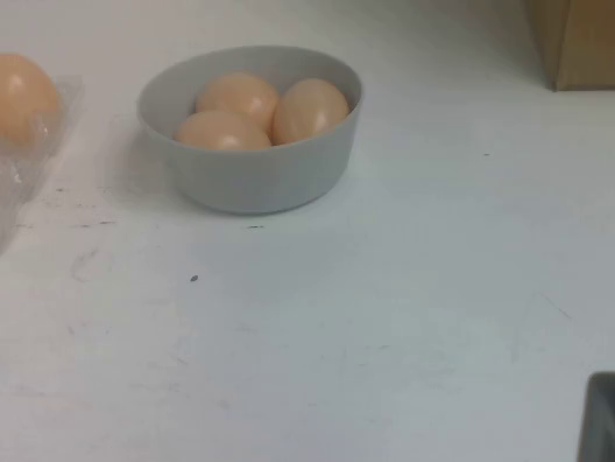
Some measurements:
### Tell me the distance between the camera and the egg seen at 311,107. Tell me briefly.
Estimated at 36.9 centimeters.

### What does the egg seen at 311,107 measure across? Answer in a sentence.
My estimate is 4.0 centimeters.

